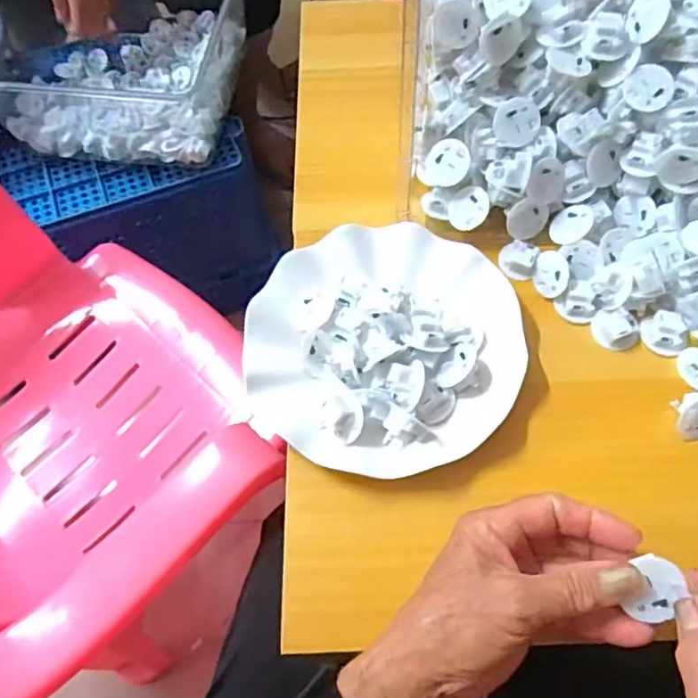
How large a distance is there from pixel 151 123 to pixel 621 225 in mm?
611

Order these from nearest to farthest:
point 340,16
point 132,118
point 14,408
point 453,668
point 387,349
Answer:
point 453,668 < point 387,349 < point 340,16 < point 14,408 < point 132,118

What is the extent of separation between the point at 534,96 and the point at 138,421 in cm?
52.2

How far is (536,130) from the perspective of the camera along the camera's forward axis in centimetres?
42.7

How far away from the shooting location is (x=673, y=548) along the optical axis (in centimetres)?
35.1

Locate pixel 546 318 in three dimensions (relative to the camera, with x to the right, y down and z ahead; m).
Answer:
(0.143, -0.022, 0.423)

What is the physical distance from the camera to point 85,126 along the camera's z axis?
0.80 meters

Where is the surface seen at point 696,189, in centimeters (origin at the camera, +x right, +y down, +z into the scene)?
(24.7, -11.3, 41.4)

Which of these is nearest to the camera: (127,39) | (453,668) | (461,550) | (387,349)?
(453,668)

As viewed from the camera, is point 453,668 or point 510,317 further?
point 510,317

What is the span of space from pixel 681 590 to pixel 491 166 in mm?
302

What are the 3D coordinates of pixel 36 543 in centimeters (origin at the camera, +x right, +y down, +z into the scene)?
(-31.4, 19.7, 61.1)

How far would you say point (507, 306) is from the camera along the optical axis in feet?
1.32

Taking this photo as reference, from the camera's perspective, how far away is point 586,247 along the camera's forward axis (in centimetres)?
41.9

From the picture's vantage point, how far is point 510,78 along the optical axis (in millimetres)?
440

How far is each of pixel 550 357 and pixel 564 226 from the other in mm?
99

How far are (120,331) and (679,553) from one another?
1.992 feet

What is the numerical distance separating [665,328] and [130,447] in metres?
0.55

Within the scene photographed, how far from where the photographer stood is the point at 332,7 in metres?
0.58

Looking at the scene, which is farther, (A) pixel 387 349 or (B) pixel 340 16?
(B) pixel 340 16

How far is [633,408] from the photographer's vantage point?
0.39 metres

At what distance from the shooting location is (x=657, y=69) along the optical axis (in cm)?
40.1
